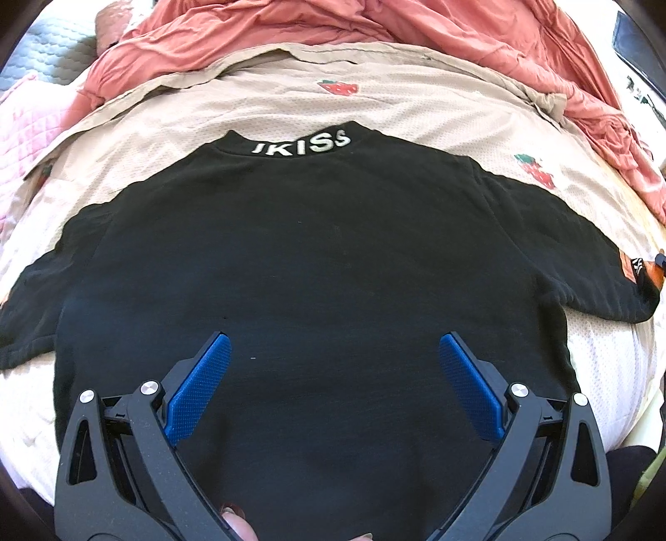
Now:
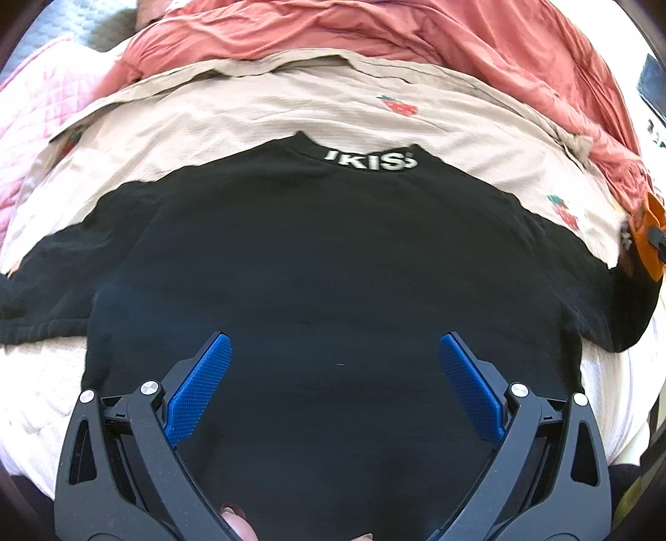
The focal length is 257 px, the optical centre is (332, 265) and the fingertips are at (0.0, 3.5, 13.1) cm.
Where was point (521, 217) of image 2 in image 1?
[480, 179]
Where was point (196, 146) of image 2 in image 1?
[143, 163]
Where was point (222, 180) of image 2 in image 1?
[160, 190]
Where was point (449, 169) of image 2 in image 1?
[388, 141]
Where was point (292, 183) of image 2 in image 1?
[218, 182]
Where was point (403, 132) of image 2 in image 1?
[343, 112]
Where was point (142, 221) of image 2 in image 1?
[96, 239]
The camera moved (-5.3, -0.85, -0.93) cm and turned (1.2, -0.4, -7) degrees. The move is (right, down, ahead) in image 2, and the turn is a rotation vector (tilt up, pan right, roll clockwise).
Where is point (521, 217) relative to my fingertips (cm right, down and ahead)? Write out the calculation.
Match in image 1: (480, 179)
Lens distortion: too large to triangulate
Estimated depth ≈ 22.4 cm
Right of the camera ≈ 20.9 cm
Down from the camera ≈ -5.4 cm
Offset = (right, down, depth) - fingertips = (20.9, -5.4, 22.4) - (0.0, 3.5, 13.1) = (20.9, -8.9, 9.3) cm
Is that point where the fingertips would close? no
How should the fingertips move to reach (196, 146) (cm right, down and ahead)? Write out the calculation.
Match in image 1: (143, 163)
Lens distortion: too large to triangulate
Estimated depth ≈ 24.2 cm
Right of the camera ≈ -15.7 cm
Down from the camera ≈ -13.7 cm
Offset = (right, down, depth) - fingertips = (-15.7, -13.7, 24.2) - (0.0, 3.5, 13.1) = (-15.7, -17.2, 11.1) cm
Is that point where the fingertips would close? no
